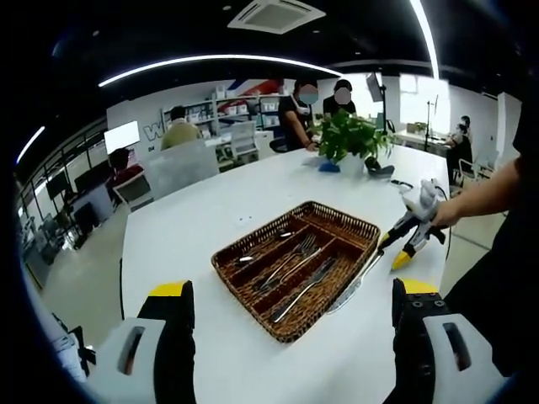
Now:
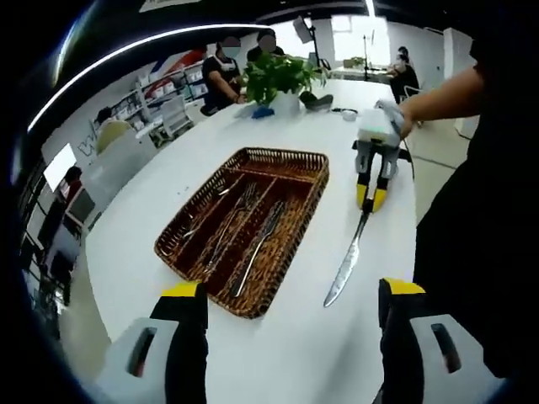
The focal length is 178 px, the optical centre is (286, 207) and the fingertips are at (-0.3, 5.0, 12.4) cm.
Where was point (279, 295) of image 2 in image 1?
[311, 330]
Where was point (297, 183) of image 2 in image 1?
[351, 247]
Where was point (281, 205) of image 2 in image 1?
[331, 261]
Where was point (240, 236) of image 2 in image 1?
[294, 276]
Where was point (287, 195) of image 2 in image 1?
[339, 254]
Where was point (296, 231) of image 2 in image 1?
[341, 286]
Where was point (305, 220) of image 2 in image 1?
[350, 279]
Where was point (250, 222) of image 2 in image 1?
[305, 268]
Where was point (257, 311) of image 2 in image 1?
[290, 338]
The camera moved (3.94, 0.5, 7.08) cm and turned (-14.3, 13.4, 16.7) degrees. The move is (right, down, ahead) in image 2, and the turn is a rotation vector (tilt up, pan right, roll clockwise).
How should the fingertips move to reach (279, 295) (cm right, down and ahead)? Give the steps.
Match in image 1: (311, 330)
Lens distortion: too large to triangulate
Depth ≈ 24.4 cm
Right of the camera ≈ -1.1 cm
Down from the camera ≈ 13.1 cm
From the fingertips = (right, down, depth) - fingertips = (-1.1, 13.1, 24.4) - (-0.3, 5.0, 12.4) = (-0.8, 8.1, 12.0) cm
Is that point where the fingertips would close? no
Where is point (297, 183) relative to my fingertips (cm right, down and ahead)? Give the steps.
Match in image 1: (351, 247)
Lens distortion: too large to triangulate
Depth ≈ 34.3 cm
Right of the camera = (x - centre x) * depth / focal length = (297 - 286) * 34.3 / 178 = 2.1 cm
Down from the camera = (y - centre y) * depth / focal length = (183 - 207) * 34.3 / 178 = -4.6 cm
From the fingertips = (right, down, depth) - fingertips = (2.1, -4.6, 34.3) - (-0.3, 5.0, 12.4) = (2.4, -9.6, 21.9) cm
Is that point where the fingertips would close? no
